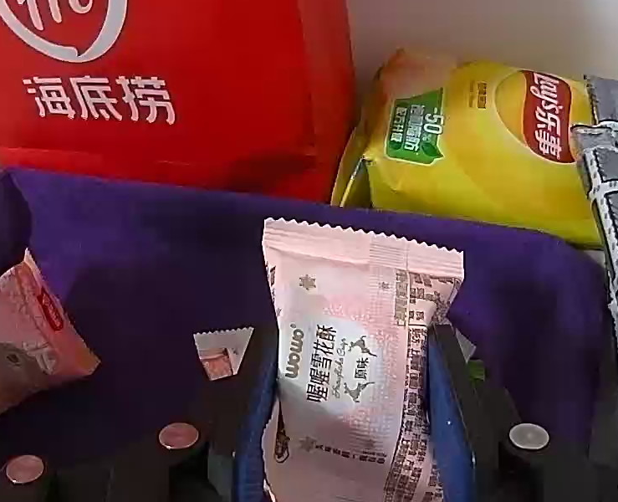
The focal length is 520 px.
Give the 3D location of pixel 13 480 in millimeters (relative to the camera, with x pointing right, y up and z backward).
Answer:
(-49, -38, -68)

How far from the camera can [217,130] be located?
225 millimetres

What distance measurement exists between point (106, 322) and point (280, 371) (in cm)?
16.2

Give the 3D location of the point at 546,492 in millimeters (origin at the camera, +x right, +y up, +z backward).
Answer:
(34, -37, -65)

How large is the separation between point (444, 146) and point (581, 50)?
0.449 ft

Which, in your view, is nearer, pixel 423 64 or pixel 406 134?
pixel 406 134

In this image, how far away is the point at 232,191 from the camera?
25.7 cm

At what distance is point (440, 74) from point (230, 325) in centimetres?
17.3

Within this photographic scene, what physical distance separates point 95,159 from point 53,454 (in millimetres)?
157

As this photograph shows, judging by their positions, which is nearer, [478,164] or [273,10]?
[273,10]

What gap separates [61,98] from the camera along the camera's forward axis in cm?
23.4

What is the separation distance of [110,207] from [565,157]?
0.805ft

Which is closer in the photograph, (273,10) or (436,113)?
(273,10)

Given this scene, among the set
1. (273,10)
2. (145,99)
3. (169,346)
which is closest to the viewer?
(273,10)

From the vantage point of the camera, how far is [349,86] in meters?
0.286

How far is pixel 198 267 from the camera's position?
263 millimetres

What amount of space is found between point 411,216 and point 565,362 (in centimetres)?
9.6

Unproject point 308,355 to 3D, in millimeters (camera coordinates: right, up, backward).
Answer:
(0, -25, -123)

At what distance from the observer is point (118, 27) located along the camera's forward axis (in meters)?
0.190

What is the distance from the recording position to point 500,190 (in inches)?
9.21

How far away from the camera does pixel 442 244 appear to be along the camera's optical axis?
0.225 m

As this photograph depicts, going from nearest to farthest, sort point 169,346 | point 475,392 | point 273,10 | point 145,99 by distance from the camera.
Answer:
1. point 475,392
2. point 273,10
3. point 145,99
4. point 169,346

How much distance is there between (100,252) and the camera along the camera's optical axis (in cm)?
27.7
